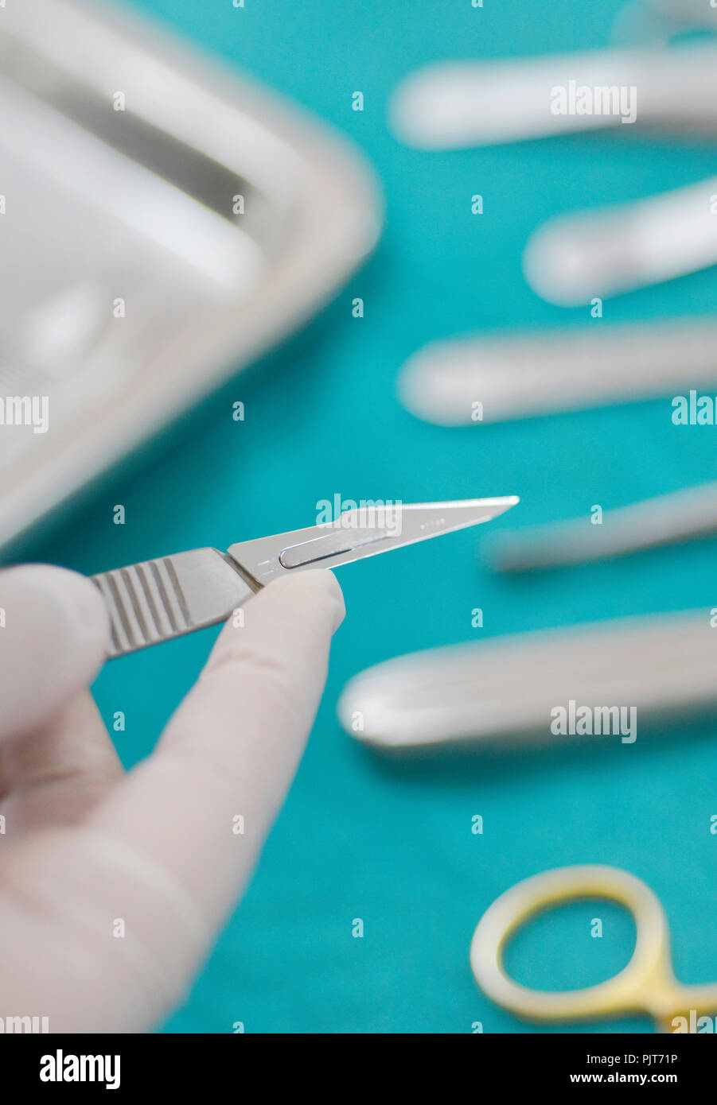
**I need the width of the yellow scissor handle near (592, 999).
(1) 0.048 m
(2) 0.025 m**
2

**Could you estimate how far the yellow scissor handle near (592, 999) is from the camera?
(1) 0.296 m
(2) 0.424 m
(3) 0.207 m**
3

